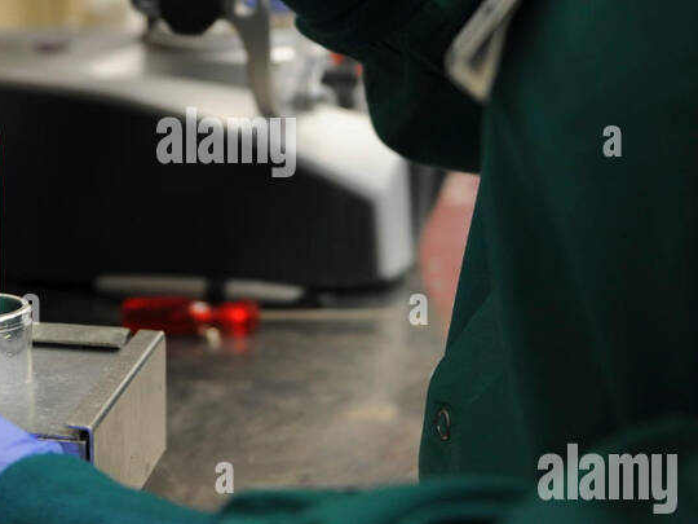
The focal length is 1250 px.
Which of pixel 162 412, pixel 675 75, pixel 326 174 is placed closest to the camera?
pixel 675 75

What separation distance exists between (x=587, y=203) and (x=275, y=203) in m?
0.75

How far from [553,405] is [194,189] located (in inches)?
27.4

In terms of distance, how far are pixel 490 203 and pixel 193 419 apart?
484 mm

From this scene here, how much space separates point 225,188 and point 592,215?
0.75 metres

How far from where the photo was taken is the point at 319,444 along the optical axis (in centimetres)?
93

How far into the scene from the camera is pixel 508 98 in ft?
1.66

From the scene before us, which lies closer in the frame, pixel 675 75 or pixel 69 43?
pixel 675 75

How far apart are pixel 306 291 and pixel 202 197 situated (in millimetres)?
145

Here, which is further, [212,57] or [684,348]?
[212,57]

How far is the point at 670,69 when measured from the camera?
44 cm

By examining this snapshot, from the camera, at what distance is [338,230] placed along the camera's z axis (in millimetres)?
1209

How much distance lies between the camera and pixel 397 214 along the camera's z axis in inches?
49.5

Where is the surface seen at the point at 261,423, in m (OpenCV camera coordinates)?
(-0.07, 0.12, 0.96)

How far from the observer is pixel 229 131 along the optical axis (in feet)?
3.83

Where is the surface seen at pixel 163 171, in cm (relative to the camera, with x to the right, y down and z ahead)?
(-18, -9, 117)

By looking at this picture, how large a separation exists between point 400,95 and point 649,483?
0.49 m

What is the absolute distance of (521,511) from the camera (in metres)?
0.46

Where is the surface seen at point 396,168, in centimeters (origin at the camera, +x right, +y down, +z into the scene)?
(5, -9, 125)

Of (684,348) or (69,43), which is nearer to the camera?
(684,348)

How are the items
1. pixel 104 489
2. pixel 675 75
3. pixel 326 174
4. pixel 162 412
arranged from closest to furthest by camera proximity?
1. pixel 675 75
2. pixel 104 489
3. pixel 162 412
4. pixel 326 174

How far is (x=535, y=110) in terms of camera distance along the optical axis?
1.60ft

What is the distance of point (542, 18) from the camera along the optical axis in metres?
0.50
